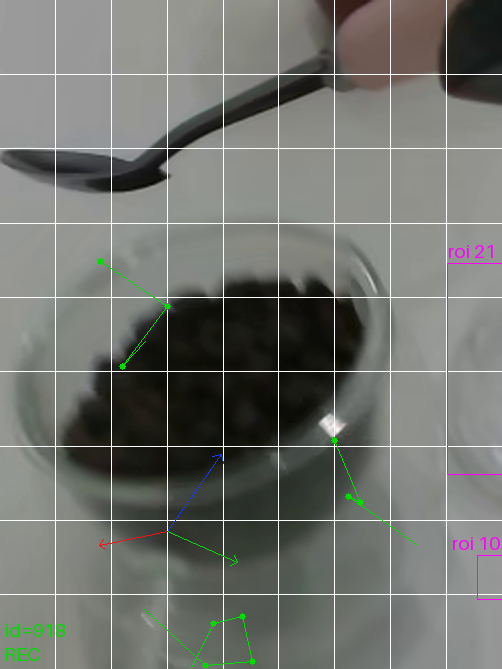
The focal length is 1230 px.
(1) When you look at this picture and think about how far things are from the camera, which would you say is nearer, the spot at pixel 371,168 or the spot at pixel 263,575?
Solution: The spot at pixel 263,575.
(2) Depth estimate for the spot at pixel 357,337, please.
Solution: 11.0 in.
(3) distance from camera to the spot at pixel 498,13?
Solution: 4.4 in.
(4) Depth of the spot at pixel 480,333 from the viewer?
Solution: 14.7 in.
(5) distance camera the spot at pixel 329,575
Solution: 12.7 in.
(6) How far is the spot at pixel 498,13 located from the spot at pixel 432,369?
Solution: 10.3 in.
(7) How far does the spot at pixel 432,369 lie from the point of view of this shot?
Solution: 14.5 in.
